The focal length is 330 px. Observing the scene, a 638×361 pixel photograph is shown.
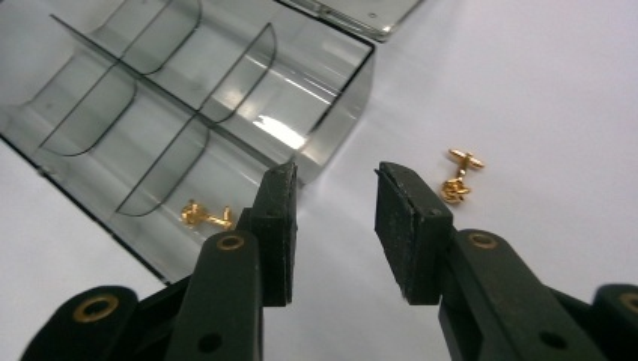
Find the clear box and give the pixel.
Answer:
(187, 113)

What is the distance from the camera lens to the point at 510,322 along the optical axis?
0.049 meters

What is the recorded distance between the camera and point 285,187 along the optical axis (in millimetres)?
86

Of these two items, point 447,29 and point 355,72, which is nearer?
point 355,72

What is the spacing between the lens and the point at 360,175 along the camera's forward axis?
0.166m

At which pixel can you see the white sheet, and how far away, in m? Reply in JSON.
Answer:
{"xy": [528, 77], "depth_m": 0.170}

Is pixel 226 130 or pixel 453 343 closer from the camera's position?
pixel 453 343

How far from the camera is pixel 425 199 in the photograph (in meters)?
0.079

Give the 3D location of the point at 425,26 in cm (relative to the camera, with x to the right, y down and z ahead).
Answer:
(6.1, -8.8, 18.6)

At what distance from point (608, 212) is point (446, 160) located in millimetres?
74

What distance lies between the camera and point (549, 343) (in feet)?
0.156

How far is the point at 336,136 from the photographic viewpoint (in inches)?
6.75

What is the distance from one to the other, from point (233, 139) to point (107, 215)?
85mm

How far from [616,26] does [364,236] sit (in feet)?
0.567

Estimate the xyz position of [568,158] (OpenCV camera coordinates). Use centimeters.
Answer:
(12.0, -1.0, 15.5)

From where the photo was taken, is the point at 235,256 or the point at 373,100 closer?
the point at 235,256

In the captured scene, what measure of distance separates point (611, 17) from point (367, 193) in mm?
161

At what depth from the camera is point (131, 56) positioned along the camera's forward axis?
20.3cm

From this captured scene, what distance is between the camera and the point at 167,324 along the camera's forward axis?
0.063m
